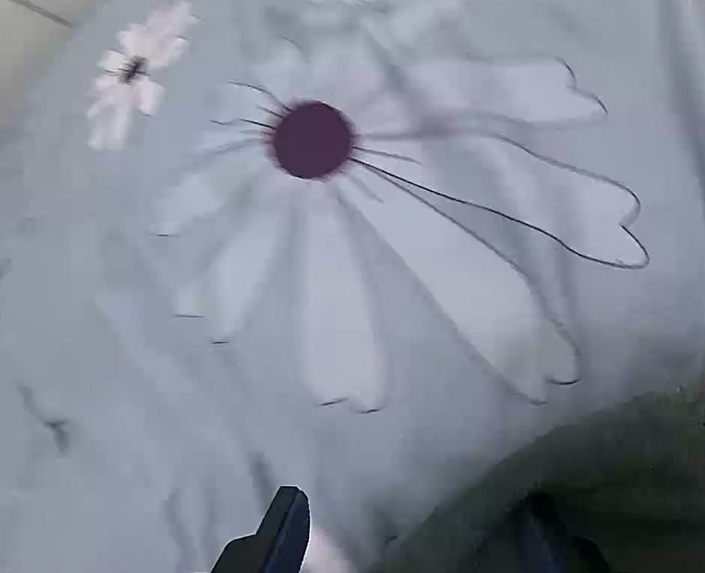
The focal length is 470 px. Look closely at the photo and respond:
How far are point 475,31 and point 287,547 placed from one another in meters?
0.186

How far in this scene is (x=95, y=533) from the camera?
0.902ft

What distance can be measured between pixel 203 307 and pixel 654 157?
0.206 meters

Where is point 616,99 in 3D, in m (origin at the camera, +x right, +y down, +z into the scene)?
(0.081, -0.065, 0.123)

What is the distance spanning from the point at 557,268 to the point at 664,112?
0.064 meters

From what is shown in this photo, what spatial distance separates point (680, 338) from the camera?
0.349ft

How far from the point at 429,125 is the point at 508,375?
9.4cm

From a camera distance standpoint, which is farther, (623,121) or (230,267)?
(230,267)

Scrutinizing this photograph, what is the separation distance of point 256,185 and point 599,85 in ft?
0.508

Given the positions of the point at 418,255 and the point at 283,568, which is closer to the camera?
the point at 283,568

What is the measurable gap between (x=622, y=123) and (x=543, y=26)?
0.053m

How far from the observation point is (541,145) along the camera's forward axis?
13.6 centimetres

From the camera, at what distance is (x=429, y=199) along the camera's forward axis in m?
0.157

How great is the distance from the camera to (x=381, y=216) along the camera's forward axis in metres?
0.167

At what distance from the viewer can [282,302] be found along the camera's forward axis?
19.2 centimetres

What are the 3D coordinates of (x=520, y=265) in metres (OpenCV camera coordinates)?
(0.051, -0.008, 0.136)

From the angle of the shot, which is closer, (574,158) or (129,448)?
(574,158)

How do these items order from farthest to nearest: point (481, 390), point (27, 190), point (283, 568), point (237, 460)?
point (27, 190), point (237, 460), point (481, 390), point (283, 568)

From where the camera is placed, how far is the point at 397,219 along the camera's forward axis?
163mm

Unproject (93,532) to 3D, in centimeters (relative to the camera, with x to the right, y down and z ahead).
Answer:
(-20.8, 17.5, 27.8)

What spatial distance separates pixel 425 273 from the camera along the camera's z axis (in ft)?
0.504

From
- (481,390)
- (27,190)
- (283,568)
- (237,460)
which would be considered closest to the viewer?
(283,568)

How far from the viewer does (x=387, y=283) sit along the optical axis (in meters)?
0.162
